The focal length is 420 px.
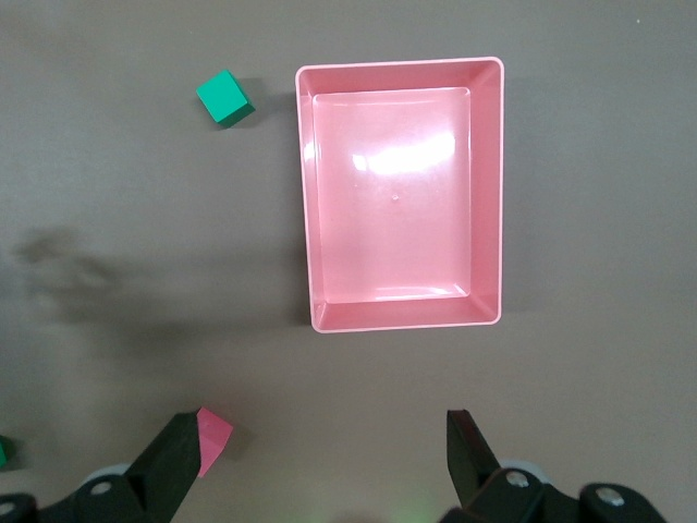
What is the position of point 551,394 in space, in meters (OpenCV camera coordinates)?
(0.317, 0.208, 0.662)

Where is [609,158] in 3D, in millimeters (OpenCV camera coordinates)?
(368, -149, 595)

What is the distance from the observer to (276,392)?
0.659m

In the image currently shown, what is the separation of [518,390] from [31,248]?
77.0 cm

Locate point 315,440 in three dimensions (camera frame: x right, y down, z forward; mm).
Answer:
(-58, 285, 674)

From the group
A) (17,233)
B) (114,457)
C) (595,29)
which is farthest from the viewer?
(114,457)

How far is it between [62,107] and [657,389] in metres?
0.981

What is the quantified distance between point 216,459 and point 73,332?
0.978 feet

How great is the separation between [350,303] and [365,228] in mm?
114

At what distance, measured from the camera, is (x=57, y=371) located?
2.135ft

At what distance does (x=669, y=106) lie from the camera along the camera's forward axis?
22.90 inches

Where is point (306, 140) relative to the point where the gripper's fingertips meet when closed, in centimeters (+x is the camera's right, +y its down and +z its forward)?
(-4.5, -21.4, 36.5)

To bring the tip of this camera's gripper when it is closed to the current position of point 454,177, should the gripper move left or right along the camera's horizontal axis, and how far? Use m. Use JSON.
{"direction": "right", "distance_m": 0.158}

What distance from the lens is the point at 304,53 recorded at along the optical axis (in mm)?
568

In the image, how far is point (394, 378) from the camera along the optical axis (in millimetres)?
655

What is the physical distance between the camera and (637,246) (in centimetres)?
61.8

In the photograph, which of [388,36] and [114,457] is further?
[114,457]

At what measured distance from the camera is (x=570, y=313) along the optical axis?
2.089 ft

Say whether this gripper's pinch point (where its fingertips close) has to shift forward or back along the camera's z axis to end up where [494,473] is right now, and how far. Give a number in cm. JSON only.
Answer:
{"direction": "back", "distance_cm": 5.3}

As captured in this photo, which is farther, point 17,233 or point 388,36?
point 17,233

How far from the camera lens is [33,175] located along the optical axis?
1.955 ft

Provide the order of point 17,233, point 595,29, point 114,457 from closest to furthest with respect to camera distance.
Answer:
point 595,29, point 17,233, point 114,457

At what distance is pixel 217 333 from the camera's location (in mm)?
640

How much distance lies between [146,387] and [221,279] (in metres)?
0.216

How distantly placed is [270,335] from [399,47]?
44.9cm

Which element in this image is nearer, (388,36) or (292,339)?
(388,36)

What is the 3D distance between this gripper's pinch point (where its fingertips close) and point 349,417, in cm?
53.7
